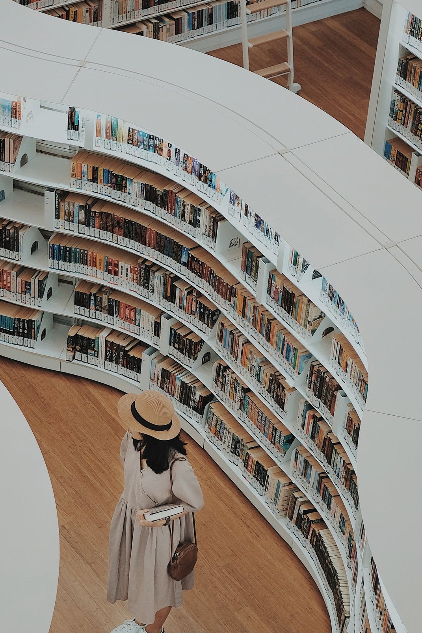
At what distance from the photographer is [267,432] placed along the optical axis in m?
7.44

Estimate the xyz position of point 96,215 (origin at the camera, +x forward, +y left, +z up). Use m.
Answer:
(7.84, 0.65, 0.57)

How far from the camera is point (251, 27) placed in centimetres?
1136

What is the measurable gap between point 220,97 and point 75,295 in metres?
1.49

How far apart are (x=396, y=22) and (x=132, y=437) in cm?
355

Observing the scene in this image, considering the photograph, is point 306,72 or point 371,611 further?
point 306,72

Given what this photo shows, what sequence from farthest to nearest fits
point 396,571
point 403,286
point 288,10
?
point 288,10, point 403,286, point 396,571

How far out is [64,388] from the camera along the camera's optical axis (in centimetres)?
836

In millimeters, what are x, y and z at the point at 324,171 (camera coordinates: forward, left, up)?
(7156, -582, 741)

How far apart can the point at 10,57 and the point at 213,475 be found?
2626mm

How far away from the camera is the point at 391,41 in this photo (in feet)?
28.2

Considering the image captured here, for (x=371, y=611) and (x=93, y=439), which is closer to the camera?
(x=371, y=611)

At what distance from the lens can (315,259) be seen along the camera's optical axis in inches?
261

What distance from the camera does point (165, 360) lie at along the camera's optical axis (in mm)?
8102

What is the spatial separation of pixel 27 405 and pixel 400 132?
2933 millimetres

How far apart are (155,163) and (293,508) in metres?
2.02

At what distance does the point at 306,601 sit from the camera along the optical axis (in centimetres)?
722

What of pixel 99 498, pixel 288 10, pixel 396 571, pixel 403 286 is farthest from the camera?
pixel 288 10

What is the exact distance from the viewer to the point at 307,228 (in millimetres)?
6800

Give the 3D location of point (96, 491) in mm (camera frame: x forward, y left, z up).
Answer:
(7686, 644, -990)

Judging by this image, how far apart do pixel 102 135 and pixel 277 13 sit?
4.28m

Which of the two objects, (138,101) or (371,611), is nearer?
(371,611)

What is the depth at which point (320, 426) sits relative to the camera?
23.0 ft
